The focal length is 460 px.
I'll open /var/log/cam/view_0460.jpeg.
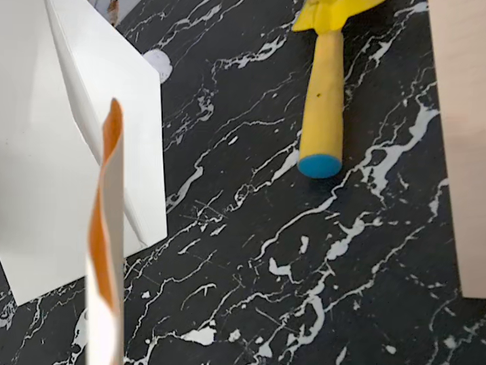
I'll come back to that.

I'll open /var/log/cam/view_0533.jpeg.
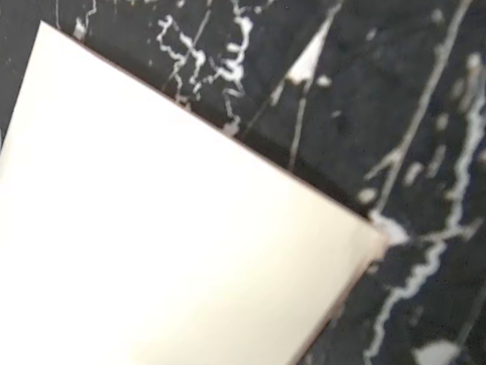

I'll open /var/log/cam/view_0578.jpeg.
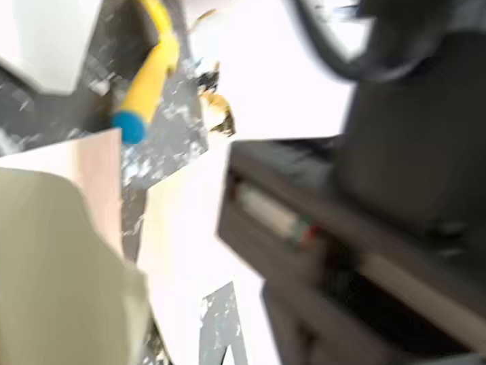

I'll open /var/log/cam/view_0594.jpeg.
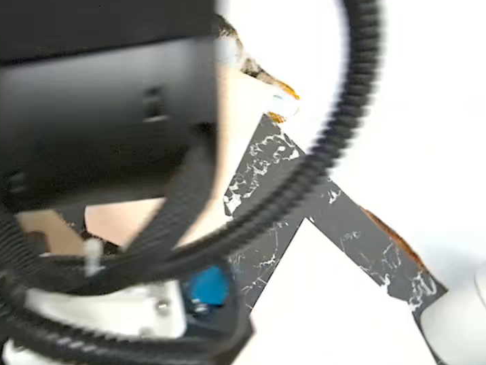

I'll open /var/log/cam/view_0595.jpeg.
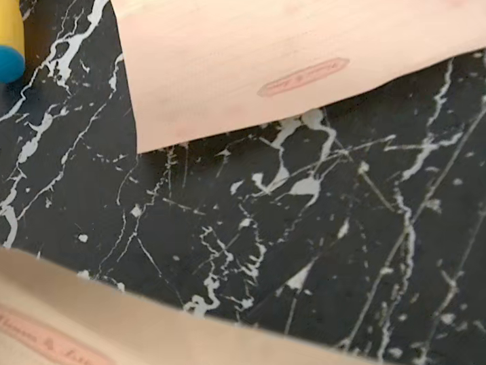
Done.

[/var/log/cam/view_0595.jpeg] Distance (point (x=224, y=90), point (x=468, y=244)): 10.2 cm
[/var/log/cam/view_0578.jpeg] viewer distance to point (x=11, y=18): 19.5 cm
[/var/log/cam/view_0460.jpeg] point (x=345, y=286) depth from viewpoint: 28.3 cm
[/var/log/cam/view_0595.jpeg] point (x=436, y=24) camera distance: 20.8 cm
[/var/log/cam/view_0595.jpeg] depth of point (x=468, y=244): 16.1 cm
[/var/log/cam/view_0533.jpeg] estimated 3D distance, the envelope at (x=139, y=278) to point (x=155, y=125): 3.4 cm
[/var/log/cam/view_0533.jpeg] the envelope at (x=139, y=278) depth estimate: 10.7 cm
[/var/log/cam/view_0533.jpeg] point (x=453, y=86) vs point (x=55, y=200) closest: point (x=453, y=86)
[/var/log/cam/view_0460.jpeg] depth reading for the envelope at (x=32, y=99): 30.2 cm
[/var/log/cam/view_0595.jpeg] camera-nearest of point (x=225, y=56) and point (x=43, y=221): point (x=43, y=221)
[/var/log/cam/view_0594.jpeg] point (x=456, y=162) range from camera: 59.4 cm
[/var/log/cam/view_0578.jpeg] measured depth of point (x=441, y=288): 10.2 cm
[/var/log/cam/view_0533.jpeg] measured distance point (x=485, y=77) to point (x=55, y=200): 9.7 cm
